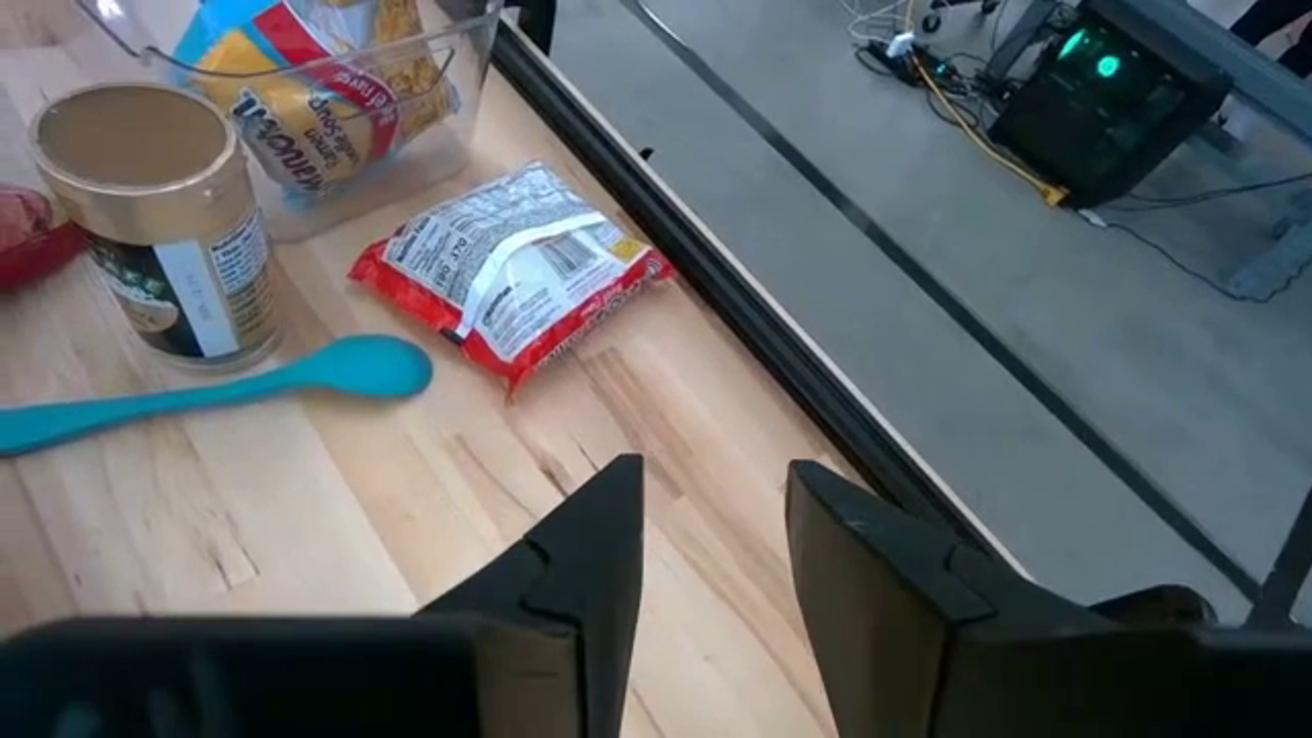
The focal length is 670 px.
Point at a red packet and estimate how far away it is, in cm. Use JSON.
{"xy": [509, 271], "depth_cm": 32.9}
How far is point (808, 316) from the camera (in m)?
1.736
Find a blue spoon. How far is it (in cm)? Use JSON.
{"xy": [206, 394], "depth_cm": 29.3}
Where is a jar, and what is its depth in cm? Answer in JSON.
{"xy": [158, 222], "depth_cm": 22.9}
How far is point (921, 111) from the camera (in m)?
2.562
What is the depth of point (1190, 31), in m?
2.132
